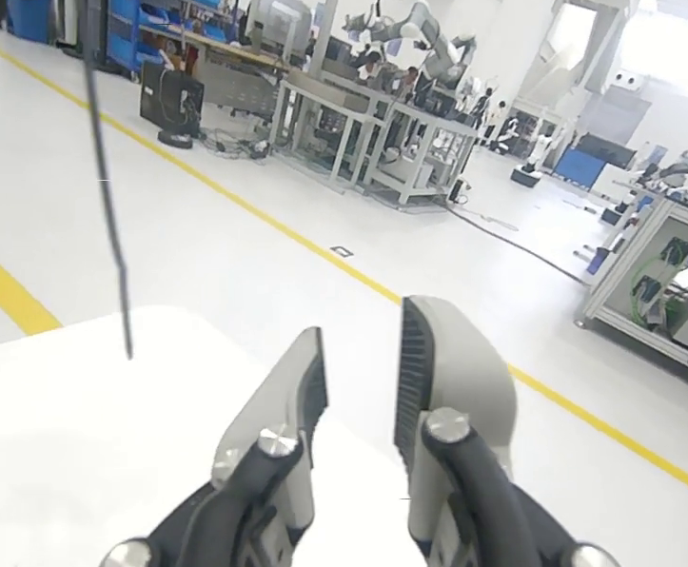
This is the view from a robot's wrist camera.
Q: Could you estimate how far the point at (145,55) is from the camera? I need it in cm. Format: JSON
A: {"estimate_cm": 433.9}
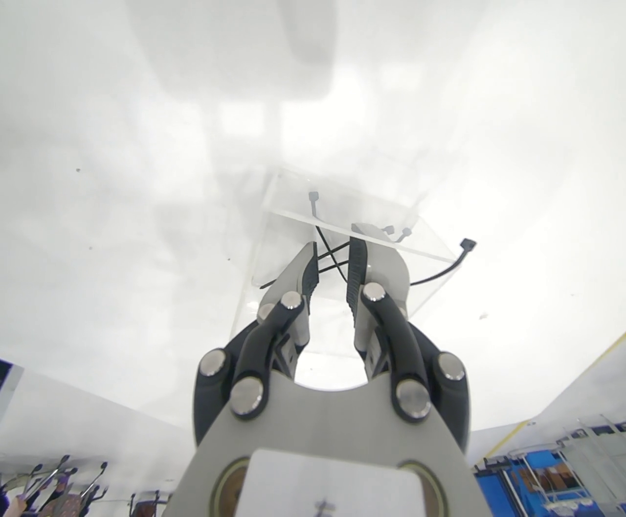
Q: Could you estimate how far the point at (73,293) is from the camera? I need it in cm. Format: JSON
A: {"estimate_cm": 14.9}
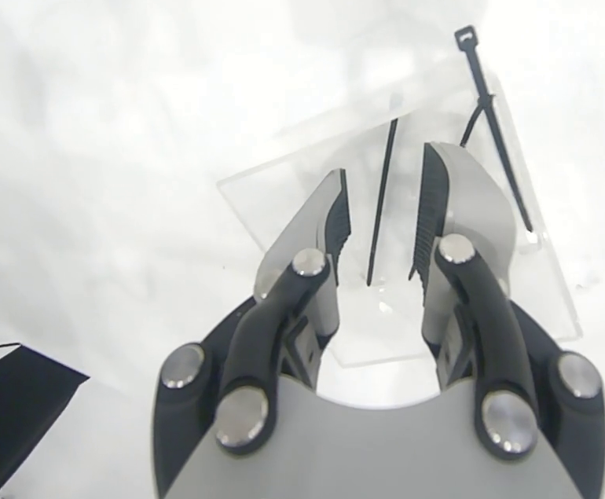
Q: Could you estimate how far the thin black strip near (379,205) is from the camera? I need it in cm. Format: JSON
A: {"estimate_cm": 15.1}
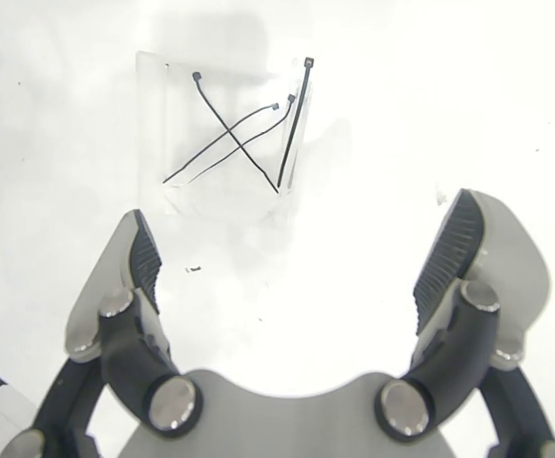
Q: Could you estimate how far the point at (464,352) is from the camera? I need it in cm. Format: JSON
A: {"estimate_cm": 6.9}
